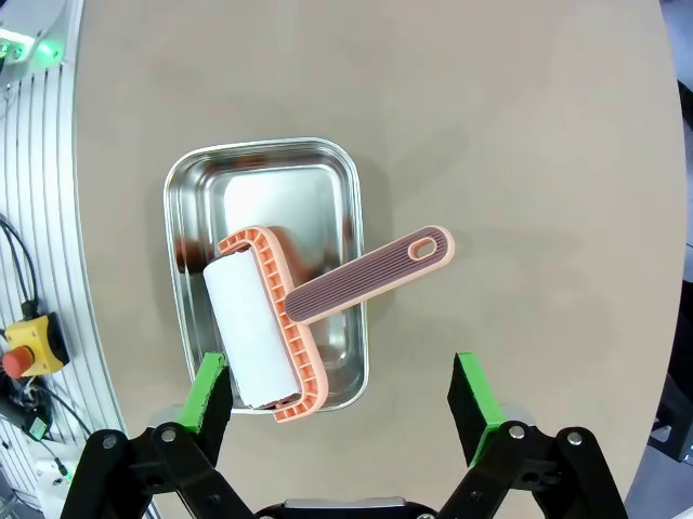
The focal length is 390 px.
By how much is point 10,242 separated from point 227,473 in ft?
1.52

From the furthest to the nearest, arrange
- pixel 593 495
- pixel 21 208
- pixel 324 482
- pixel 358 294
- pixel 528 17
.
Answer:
1. pixel 21 208
2. pixel 324 482
3. pixel 528 17
4. pixel 358 294
5. pixel 593 495

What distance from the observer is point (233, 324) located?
10.43 inches

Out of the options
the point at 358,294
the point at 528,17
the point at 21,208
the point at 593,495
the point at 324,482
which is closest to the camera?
the point at 593,495

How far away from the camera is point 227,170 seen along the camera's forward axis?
0.931 ft

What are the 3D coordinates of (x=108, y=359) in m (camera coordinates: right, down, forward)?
(-0.227, 0.088, 0.317)

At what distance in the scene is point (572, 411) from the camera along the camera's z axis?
0.34 meters

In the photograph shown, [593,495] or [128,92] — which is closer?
[593,495]

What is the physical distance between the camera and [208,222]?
0.29 meters

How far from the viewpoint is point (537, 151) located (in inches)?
11.60

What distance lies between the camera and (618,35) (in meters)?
0.27

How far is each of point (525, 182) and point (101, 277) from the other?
0.38 metres

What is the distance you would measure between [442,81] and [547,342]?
0.810 feet

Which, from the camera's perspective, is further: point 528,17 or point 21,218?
point 21,218

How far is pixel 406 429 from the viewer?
33.5 centimetres

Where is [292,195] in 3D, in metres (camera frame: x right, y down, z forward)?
(-0.042, -0.055, 0.294)

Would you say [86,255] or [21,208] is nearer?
[86,255]

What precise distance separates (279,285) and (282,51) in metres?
0.18

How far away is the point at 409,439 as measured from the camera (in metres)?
0.34

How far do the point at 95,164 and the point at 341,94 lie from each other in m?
0.22

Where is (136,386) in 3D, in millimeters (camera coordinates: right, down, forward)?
(-199, 114, 322)

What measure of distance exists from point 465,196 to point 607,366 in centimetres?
23.9

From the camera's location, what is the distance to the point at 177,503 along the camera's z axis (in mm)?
349
